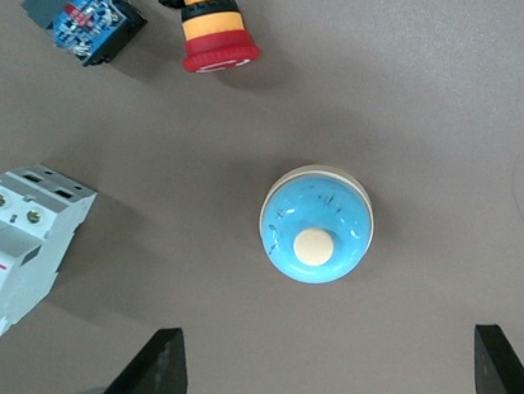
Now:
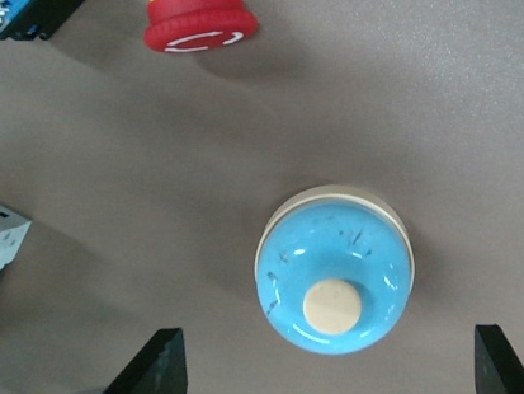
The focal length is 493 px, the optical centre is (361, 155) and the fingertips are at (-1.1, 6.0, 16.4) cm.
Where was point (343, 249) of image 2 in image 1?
[321, 208]
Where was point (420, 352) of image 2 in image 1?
[380, 286]
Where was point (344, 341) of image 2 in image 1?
[322, 272]
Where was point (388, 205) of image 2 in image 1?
[353, 177]
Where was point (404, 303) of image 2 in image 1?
[366, 247]
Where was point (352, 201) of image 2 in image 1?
[327, 175]
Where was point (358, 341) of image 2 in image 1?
[332, 272]
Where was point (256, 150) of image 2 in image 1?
[260, 139]
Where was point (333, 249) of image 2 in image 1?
[313, 208]
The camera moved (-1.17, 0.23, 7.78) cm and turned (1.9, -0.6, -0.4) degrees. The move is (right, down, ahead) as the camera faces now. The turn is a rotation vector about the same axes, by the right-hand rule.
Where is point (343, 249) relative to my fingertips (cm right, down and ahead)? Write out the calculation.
Same point in image 1: (321, 208)
Lens distortion: small
With the camera's turn undone = (321, 208) rotated by (-1.9, 0.6, 0.4) degrees = (326, 224)
Disparity in y = 224 - 249 = -25 px
Pixels from centre = 224 - 155 = 69 px
Depth = (focal length * move down - pixels from centre * move ahead) / disparity = (493 * 0.23 - 69 * 7.78) / (-25) = (113.39 - 536.82) / (-25) = -423.43 / (-25) = 16.9 cm
Right of the camera = (x - centre x) * depth / focal length = (343 - 361) * 16.9 / 493 = -0.6 cm
Down from the camera = (y - centre y) * depth / focal length = (249 - 155) * 16.9 / 493 = 3.2 cm
Offset = (right, down, depth) - fingertips = (-0.6, 3.2, 16.9) - (-1.1, 6.0, 16.4) = (0.5, -2.8, 0.5) cm
Between the fingers? no
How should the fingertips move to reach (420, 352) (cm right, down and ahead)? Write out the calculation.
Same point in image 1: (380, 286)
Lens distortion: small
With the camera's turn undone = (380, 286) rotated by (-1.9, 0.6, 0.4) degrees = (384, 304)
Disparity in y = 304 - 352 = -48 px
Pixels from centre = 304 - 155 = 149 px
Depth = (focal length * move down - pixels from centre * move ahead) / disparity = (493 * 0.23 - 149 * 7.78) / (-48) = (113.39 - 1159.22) / (-48) = -1045.83 / (-48) = 21.8 cm
Right of the camera = (x - centre x) * depth / focal length = (420 - 361) * 21.8 / 493 = 2.6 cm
Down from the camera = (y - centre y) * depth / focal length = (352 - 155) * 21.8 / 493 = 8.7 cm
Offset = (right, down, depth) - fingertips = (2.6, 8.7, 21.8) - (-1.1, 6.0, 16.4) = (3.7, 2.7, 5.4) cm
Between the fingers? no
